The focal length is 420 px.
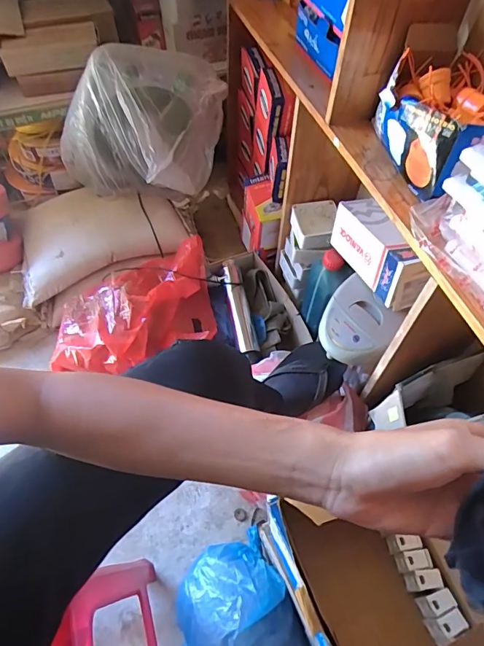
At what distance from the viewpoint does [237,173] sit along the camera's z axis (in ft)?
4.978

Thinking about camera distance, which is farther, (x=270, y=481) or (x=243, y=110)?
(x=243, y=110)

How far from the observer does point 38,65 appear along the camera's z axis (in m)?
1.198

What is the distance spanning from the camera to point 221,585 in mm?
795

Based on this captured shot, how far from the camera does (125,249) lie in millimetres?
1273

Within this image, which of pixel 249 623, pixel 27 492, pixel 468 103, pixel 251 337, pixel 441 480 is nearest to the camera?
pixel 441 480

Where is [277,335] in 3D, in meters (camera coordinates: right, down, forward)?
(0.098, 0.035, 1.170)

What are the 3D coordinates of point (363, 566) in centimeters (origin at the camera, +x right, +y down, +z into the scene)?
(15.3, 30.7, 53.5)

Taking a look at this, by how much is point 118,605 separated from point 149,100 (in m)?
1.222

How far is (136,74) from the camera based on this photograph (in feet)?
3.543

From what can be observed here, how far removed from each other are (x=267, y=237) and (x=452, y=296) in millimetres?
691

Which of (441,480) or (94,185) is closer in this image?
(441,480)

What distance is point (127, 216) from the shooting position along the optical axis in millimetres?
1302

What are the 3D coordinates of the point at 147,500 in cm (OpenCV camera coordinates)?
(-9.4, 17.6, 42.1)

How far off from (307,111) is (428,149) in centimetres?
34.9

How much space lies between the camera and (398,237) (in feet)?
2.675

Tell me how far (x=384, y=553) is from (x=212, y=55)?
142.1cm

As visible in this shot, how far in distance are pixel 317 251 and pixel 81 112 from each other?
0.733 metres

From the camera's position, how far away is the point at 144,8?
1354mm

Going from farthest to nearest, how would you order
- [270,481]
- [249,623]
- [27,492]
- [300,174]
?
[300,174]
[249,623]
[27,492]
[270,481]

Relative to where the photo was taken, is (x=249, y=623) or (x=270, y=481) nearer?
(x=270, y=481)

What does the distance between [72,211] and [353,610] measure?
4.129 feet

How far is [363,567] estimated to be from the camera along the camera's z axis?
53.4 centimetres
